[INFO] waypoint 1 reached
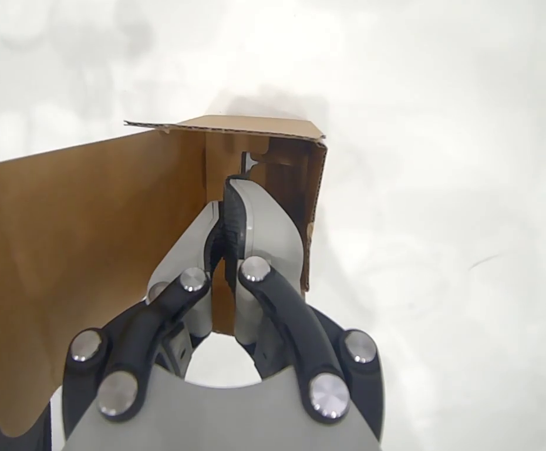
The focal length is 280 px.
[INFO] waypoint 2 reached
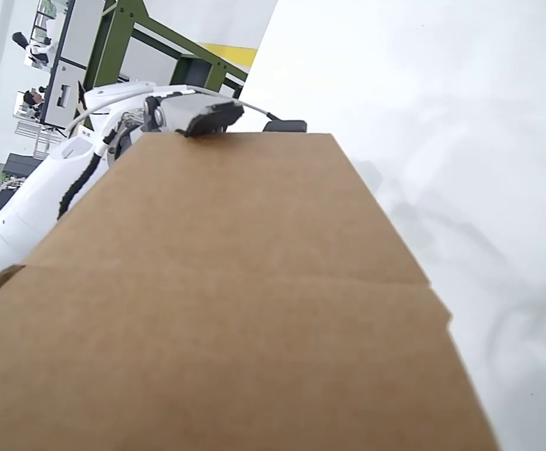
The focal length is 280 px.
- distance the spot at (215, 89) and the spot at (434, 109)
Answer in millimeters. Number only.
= 779
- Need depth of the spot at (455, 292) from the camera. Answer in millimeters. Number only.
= 246
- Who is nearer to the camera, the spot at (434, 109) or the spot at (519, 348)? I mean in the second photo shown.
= spot at (519, 348)
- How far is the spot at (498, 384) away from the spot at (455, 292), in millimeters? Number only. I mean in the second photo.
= 69
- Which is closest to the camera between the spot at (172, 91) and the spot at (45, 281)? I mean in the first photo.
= spot at (45, 281)
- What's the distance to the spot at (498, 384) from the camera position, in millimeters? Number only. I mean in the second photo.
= 221
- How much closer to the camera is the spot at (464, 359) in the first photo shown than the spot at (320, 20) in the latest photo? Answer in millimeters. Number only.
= 85
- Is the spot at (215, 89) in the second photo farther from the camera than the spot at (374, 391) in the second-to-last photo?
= yes
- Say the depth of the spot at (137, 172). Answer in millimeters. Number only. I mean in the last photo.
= 94
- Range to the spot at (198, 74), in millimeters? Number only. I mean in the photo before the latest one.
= 185
